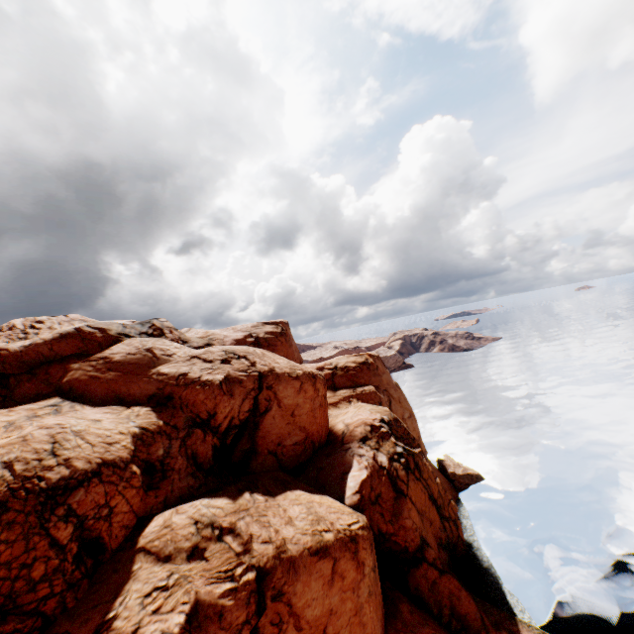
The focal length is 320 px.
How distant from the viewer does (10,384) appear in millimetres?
23938

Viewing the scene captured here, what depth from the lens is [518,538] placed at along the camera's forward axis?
1324 inches

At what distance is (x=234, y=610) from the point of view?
1484cm

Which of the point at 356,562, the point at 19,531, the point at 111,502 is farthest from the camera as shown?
the point at 356,562

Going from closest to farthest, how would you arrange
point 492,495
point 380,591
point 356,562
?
point 356,562, point 380,591, point 492,495

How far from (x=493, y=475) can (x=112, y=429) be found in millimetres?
48603

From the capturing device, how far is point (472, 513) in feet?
127

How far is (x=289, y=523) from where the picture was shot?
19719mm

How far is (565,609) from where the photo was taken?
1013 inches

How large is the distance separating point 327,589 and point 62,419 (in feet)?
62.8

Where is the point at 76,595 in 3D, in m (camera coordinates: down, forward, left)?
(12.67, 14.41, 10.92)

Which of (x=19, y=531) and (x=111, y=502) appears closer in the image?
(x=19, y=531)

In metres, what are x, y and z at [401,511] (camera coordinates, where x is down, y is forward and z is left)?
(16.10, 26.22, -7.01)

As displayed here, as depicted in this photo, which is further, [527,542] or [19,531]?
[527,542]

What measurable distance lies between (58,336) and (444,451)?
5695 cm

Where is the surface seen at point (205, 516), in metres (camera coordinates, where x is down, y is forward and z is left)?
(11.60, 18.42, 6.48)

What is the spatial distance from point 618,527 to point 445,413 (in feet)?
131

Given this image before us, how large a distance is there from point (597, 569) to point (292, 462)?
95.1ft

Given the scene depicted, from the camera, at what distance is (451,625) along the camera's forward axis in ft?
75.0

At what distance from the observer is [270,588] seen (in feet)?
54.4

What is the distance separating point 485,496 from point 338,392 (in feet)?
76.3

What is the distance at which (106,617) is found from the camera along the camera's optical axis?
13.8m

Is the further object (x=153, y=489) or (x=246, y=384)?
(x=246, y=384)
